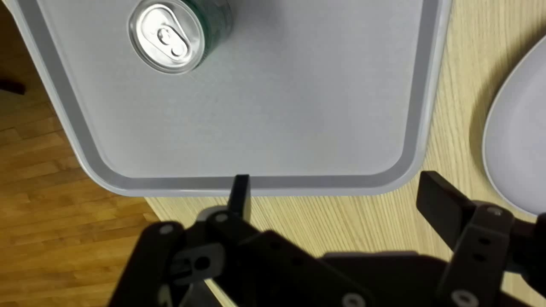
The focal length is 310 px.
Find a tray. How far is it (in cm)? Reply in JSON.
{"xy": [298, 111], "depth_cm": 34.7}
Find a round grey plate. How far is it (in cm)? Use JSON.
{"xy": [514, 134], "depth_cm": 33.7}
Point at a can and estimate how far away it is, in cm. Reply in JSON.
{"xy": [179, 28], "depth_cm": 21.4}
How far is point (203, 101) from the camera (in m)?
0.351
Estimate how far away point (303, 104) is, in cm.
34.2
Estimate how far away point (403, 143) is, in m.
0.355
